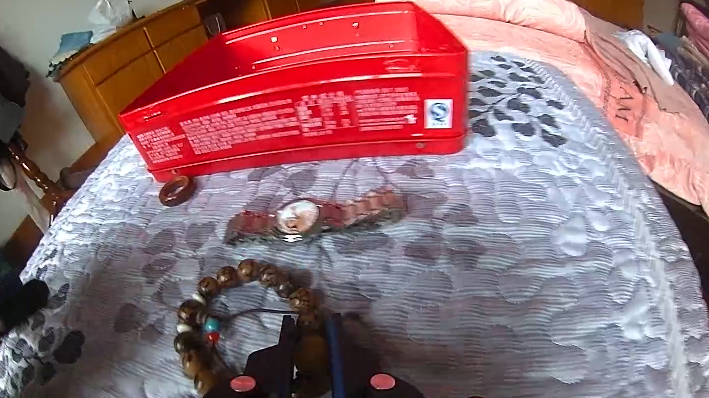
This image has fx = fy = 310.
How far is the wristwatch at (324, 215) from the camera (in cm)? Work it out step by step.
True size ≈ 9.8 cm
Edge pixels: (225, 235), (402, 200)
Size in pixels = √((402 - 225)² + (235 - 200)²) = 180 px
Distance = focal length · true size / size in pixels = 310 · 9.8 / 180 = 16.9 cm
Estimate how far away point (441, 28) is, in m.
0.176
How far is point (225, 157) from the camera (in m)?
0.209
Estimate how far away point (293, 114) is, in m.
0.177
